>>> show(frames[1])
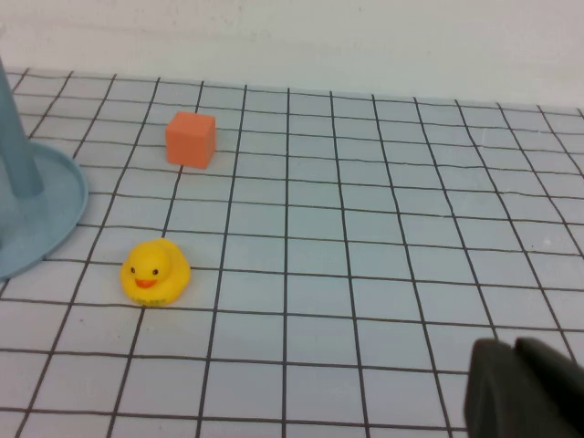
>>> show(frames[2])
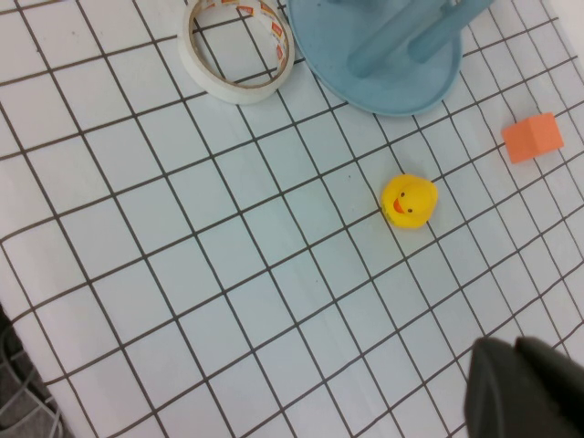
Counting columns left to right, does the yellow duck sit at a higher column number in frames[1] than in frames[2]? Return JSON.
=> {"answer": "no"}
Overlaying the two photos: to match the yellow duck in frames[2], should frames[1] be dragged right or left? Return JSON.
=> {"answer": "right"}
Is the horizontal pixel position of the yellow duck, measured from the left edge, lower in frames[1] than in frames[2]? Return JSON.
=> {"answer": "yes"}
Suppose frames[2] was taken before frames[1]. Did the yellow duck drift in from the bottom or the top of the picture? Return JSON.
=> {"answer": "the top"}
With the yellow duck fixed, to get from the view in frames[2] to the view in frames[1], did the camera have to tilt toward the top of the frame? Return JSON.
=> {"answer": "yes"}
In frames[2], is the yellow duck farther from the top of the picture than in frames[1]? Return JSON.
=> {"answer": "no"}
